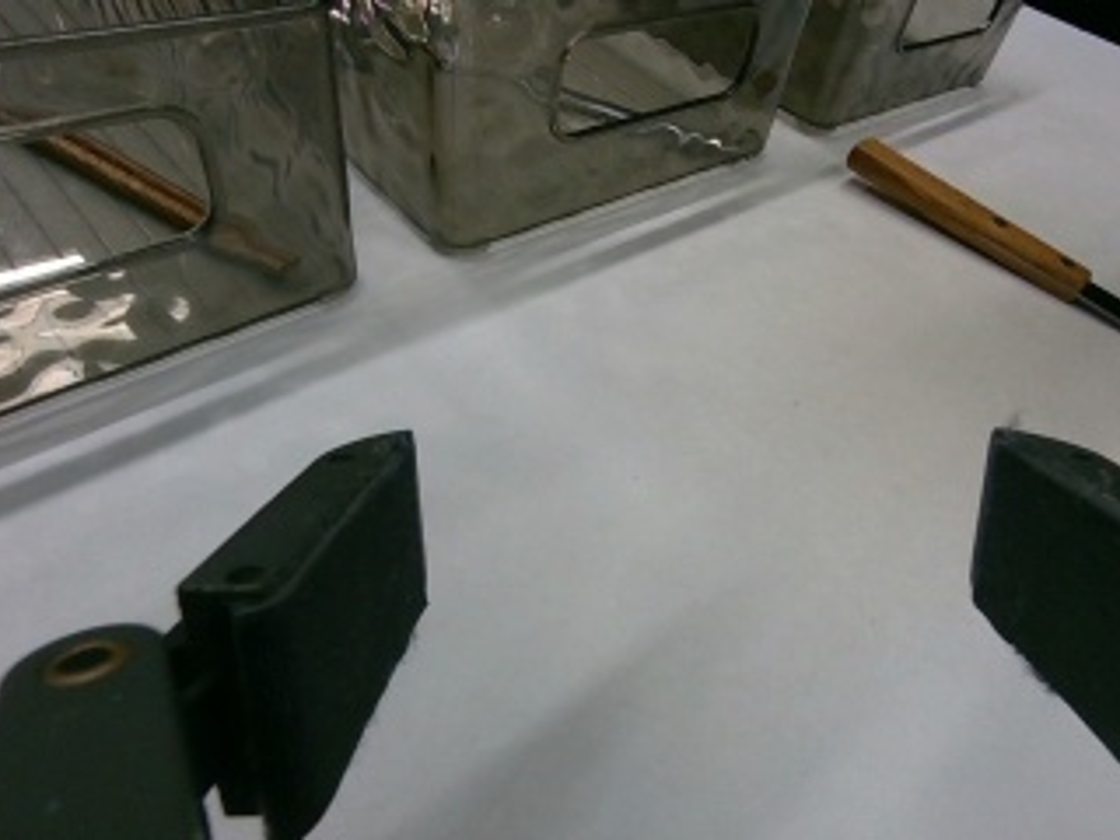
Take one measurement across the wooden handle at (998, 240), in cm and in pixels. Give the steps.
Real span ≈ 9.6 cm
Edges: (852, 151), (1079, 290)
Apparent span = √((1079 - 852)² + (290 - 151)²) = 266 px
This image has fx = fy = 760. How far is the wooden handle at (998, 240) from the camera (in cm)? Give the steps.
Depth = focal length × real span / apparent span = 760 × 9.6 / 266 = 27.4 cm
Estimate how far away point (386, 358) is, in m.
0.20
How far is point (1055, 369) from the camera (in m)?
0.24
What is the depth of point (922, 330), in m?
0.24
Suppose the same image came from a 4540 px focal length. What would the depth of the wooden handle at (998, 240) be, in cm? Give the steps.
Depth = focal length × real span / apparent span = 4540 × 9.6 / 266 = 163.8 cm
